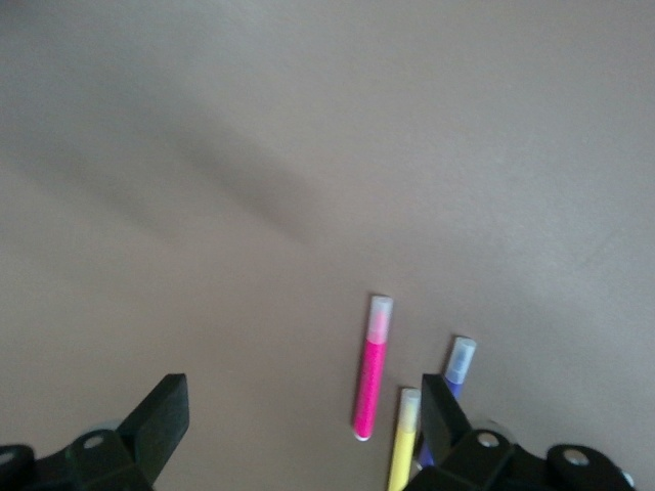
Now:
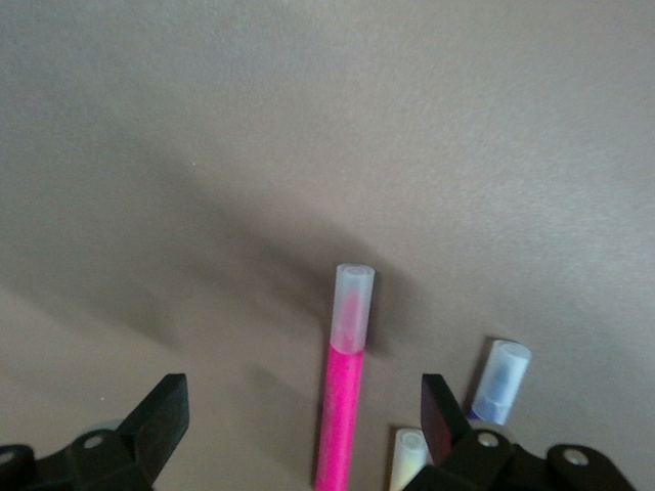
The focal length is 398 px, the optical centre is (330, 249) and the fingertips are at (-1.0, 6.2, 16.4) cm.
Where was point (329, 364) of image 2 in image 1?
[366, 350]
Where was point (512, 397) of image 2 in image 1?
[466, 368]
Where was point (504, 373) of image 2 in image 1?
[461, 355]
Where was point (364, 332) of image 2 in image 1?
[387, 332]
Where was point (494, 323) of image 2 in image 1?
[457, 327]
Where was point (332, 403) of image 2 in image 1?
[366, 373]
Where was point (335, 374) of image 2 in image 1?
[369, 356]
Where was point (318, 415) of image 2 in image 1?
[357, 380]
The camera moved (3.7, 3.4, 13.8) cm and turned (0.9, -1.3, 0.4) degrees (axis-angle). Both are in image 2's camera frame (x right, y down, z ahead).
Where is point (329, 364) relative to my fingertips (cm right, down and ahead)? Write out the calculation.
In image 1: (366, 350)
Lens distortion: small
Without the rotation = (366, 350) rotated by (-0.9, 1.3, -0.4) degrees = (376, 357)
Disparity in x = 376 - 329 = 47 px
Pixels from centre = 376 - 330 = 46 px
Depth = (focal length * move right - pixels from centre * move ahead) / disparity = (398 * 3.7 - 46 * 13.8) / 47 = (1472.6 - 634.8) / 47 = 837.8 / 47 = 17.8 cm
Right of the camera = (x - centre x) * depth / focal length = (329 - 330) * 17.8 / 398 = 0.0 cm
Down from the camera = (y - centre y) * depth / focal length = (364 - 249) * 17.8 / 398 = 5.1 cm
Offset = (right, down, depth) - fingertips = (0.0, 5.1, 17.8) - (-1.0, 6.2, 16.4) = (1.0, -1.1, 1.4) cm
If I closed now, would that point be between the fingertips? maybe
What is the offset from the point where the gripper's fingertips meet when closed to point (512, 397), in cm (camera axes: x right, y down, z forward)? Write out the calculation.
In image 1: (466, 368)
Lens distortion: small
Without the rotation = (466, 368) rotated by (-0.9, 1.3, -0.4) degrees = (478, 375)
Disparity in x = 478 - 512 = -34 px
Pixels from centre = 478 - 330 = 148 px
Depth = (focal length * move right - pixels from centre * move ahead) / disparity = (398 * 3.7 - 148 * 13.8) / (-34) = (1472.6 - 2042.4) / (-34) = -569.8 / (-34) = 16.8 cm
Right of the camera = (x - centre x) * depth / focal length = (512 - 330) * 16.8 / 398 = 7.7 cm
Down from the camera = (y - centre y) * depth / focal length = (397 - 249) * 16.8 / 398 = 6.2 cm
Offset = (right, down, depth) - fingertips = (7.7, 6.2, 16.8) - (-1.0, 6.2, 16.4) = (8.7, 0.0, 0.4) cm
If I closed now, would that point be between the fingertips? no
